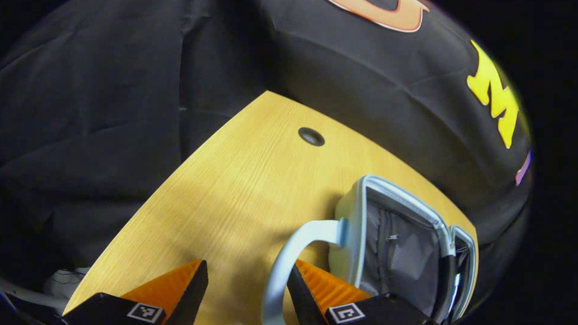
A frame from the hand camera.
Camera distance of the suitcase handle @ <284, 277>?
11.2 centimeters
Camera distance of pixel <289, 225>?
20.7 centimeters
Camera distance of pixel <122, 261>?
9.9 centimeters
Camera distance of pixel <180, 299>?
6.4 centimeters
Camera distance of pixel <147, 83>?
30.1 centimeters
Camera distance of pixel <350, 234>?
16.6 centimeters
